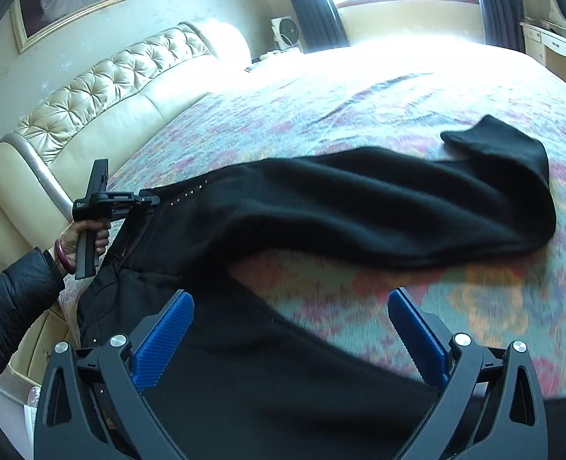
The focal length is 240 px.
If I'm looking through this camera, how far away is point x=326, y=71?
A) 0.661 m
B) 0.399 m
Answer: A)
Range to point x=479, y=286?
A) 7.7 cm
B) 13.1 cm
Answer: B)
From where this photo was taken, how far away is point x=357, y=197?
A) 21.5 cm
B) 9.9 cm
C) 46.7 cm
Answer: A)
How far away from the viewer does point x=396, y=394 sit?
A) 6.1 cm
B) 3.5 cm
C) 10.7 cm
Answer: C)
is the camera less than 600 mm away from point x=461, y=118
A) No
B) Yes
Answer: B)
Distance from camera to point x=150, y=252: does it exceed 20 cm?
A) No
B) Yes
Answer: B)
